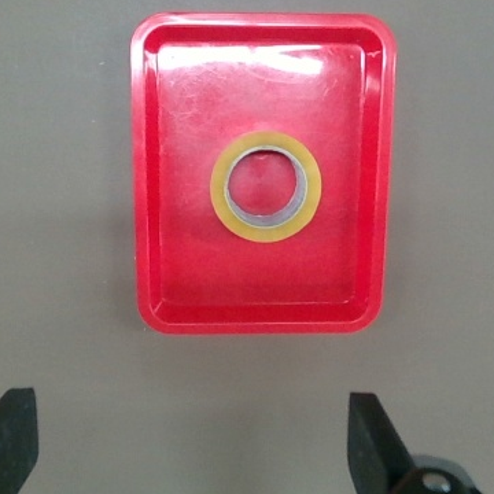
Prompt: Move the jaws to point at the tray at (224, 83): how far each way in cm?
Response: 0.6 centimetres to the right; 14.8 centimetres up

Prompt: How much lateral travel brings the tool tip in line with the tape at (276, 227) in cm?
Response: 6.0 centimetres to the right

Prompt: How far away does the tray at (224, 83) sit from the point where this was shot in cm?
Response: Around 55.4 centimetres

Prompt: Estimate how much forward motion is left before the fingertips draw even with the tape at (276, 227). Measure in cm.
Response: Around 39.0 centimetres

